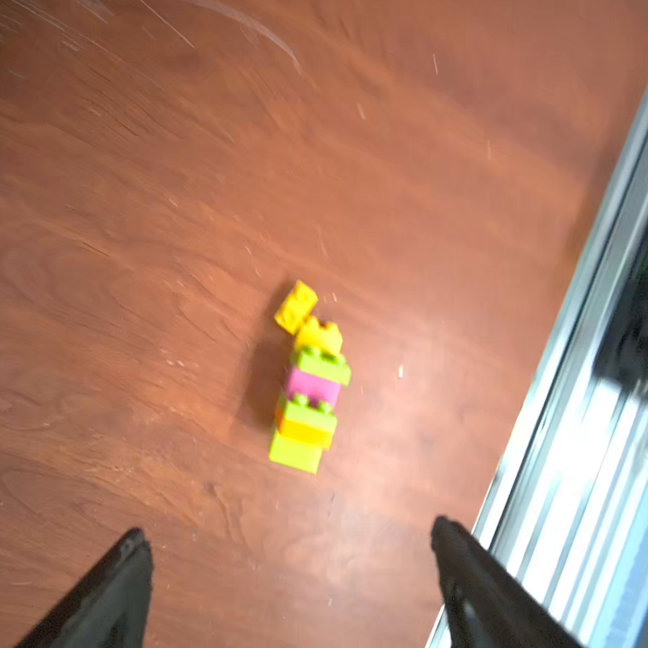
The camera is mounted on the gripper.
Side of the pink block at pixel x=318, y=389 the gripper is on (as seen in the image): left
In the camera's frame, moving the small yellow lego brick at pixel x=296, y=308 to where the pink block at pixel x=318, y=389 is takes 1.5 cm right, 5.3 cm down and 3.1 cm back.
